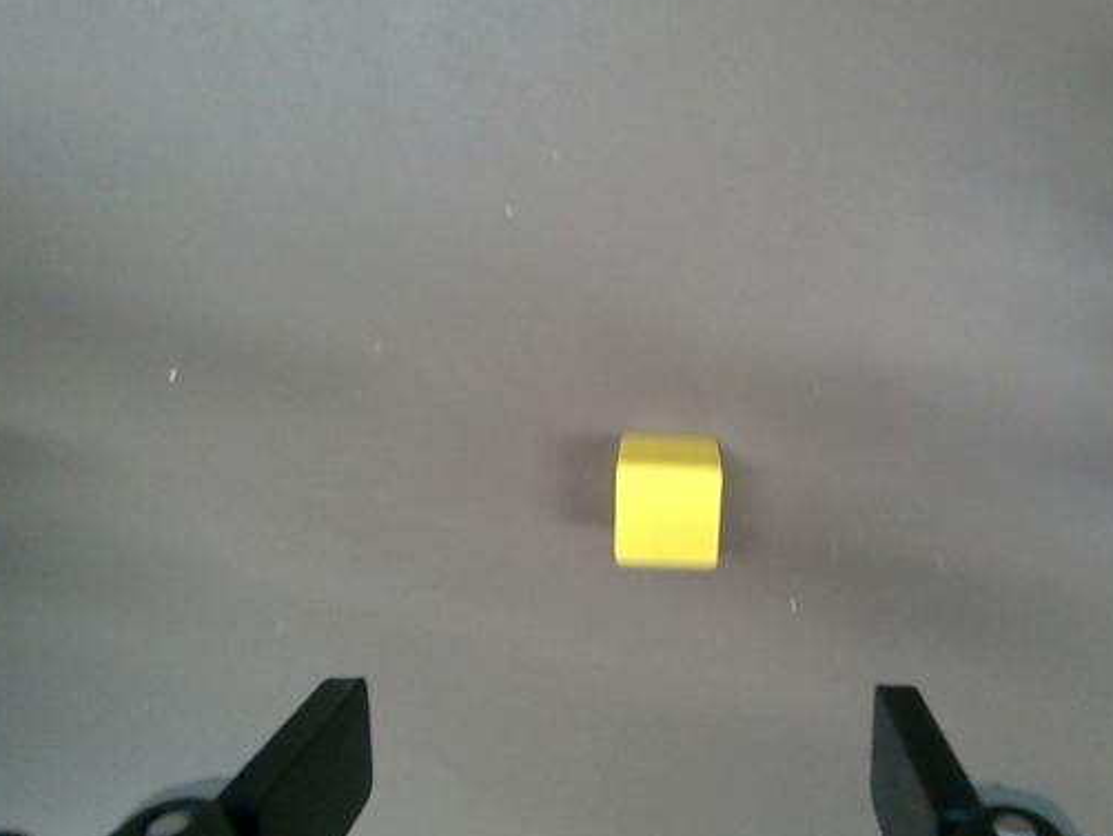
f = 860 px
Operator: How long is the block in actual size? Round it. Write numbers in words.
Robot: Seven centimetres.
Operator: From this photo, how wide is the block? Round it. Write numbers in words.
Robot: Five centimetres.
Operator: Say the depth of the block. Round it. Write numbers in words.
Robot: Forty centimetres.
